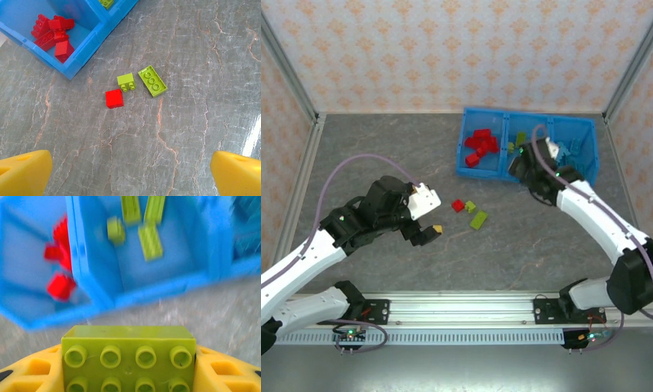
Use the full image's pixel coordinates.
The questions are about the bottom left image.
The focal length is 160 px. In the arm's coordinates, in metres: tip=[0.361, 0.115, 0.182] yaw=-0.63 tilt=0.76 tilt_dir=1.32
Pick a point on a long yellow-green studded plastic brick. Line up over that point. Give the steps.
Long yellow-green studded plastic brick: at (128, 357)
Going straight down, the gripper lands at: (132, 352)
Offset right in the image ≈ 0.005 m (as if seen from straight overhead; perspective puts the point's pixel left of the landing spot)
Offset up in the image ≈ 0.001 m
Image right, in the arm's axes = (cos(yaw), sin(yaw)) = (cos(-0.63), sin(-0.63)) = (0.808, -0.589)
Image up, in the arm's axes = (-sin(yaw), cos(yaw)) = (0.589, 0.808)
Move = offset right × image right + offset up × image up = 0.005 × (0.808, -0.589) + 0.001 × (0.589, 0.808) = (0.005, -0.002) m
Goal = tip + move = (0.361, 0.115) + (0.005, -0.002) = (0.366, 0.113) m
Distance to move = √(0.005² + (-0.002)²) = 0.005 m
Lined up to begin with (within 0.02 m)? 0.005 < 0.02, so yes
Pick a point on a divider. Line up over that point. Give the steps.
Divider: at (91, 273)
Going straight down, the gripper lands at: (132, 352)
Offset right in the image ≈ -0.071 m
Offset up in the image ≈ 0.078 m
Image right, in the arm's axes = (cos(yaw), sin(yaw)) = (cos(-0.63), sin(-0.63)) = (0.808, -0.589)
Image up, in the arm's axes = (-sin(yaw), cos(yaw)) = (0.589, 0.808)
Move = offset right × image right + offset up × image up = -0.071 × (0.808, -0.589) + 0.078 × (0.589, 0.808) = (-0.011, 0.105) m
Goal = tip + move = (0.361, 0.115) + (-0.011, 0.105) = (0.350, 0.220) m
Distance to move = √((-0.011)² + 0.105²) = 0.106 m
Lined up to begin with (within 0.02 m)? 0.106 ≥ 0.02, so no
